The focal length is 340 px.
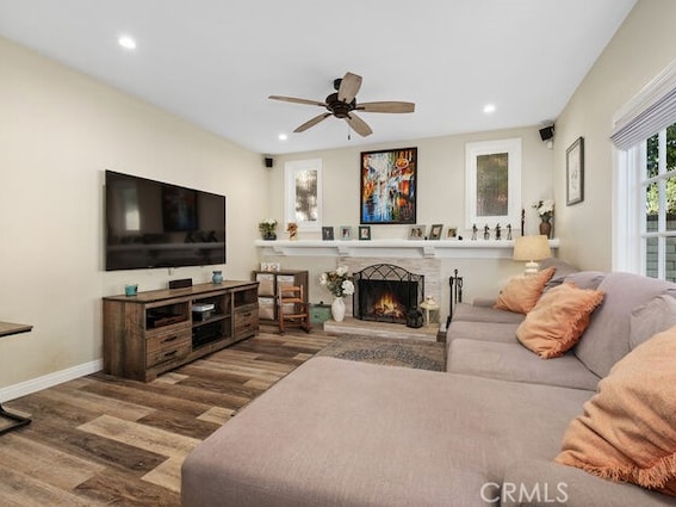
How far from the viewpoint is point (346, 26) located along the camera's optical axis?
7.36 ft

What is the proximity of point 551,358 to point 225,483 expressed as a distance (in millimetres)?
1721

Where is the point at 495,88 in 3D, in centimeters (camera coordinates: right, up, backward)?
(145, 151, -307)

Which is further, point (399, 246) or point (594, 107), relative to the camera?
point (399, 246)

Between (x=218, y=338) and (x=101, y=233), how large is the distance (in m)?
1.49

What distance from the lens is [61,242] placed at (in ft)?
9.07

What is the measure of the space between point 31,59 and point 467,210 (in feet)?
14.5

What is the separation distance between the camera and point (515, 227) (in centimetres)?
413

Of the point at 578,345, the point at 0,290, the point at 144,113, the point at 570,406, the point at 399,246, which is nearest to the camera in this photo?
the point at 570,406

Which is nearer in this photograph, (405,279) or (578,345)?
(578,345)

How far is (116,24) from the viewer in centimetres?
227

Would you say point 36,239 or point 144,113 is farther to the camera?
point 144,113

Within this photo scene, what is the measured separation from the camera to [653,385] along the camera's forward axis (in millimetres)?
754

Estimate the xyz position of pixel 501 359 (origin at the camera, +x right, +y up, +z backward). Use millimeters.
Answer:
(881, -570, -1798)

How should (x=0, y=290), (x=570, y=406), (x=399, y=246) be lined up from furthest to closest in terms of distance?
(x=399, y=246) > (x=0, y=290) > (x=570, y=406)

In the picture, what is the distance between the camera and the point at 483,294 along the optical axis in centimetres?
425

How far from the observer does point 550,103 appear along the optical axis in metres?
3.36

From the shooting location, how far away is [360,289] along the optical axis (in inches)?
187

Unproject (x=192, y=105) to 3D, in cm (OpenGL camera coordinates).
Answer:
(-149, 153, -353)

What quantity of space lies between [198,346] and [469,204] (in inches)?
140

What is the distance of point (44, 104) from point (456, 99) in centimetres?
351

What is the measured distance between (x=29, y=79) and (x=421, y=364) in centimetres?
390

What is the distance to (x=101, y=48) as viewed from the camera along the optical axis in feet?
8.32
